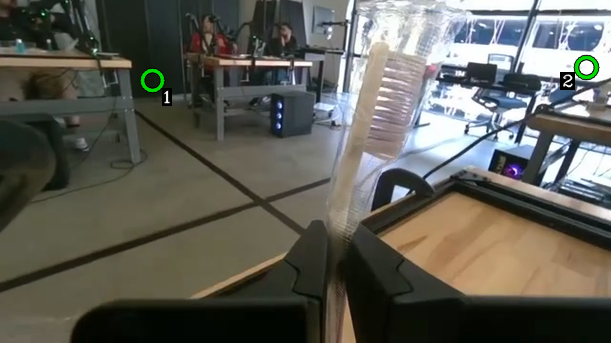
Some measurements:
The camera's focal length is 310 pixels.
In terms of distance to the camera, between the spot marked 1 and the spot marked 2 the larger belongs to the spot marked 1.
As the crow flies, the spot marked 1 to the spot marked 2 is 5.7 m.
